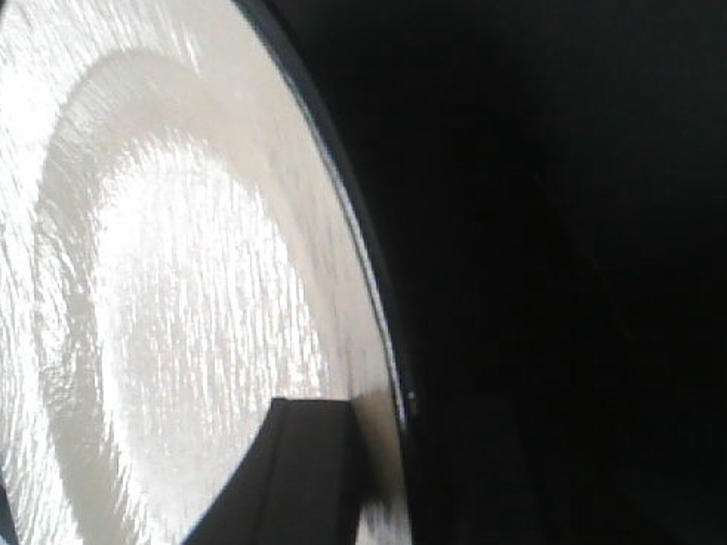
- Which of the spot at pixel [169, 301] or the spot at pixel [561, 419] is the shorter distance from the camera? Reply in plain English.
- The spot at pixel [561, 419] is in front.
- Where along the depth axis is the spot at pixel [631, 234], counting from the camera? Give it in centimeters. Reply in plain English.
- It's about 12.5cm away.
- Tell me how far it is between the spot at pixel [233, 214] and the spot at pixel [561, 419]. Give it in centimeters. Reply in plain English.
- approx 8.0cm
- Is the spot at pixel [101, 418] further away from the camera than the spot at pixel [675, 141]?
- Yes.
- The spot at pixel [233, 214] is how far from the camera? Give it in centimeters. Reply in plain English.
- Approximately 16.0cm.
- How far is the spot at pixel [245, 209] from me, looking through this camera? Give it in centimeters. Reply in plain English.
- It's roughly 15.5cm from the lens.
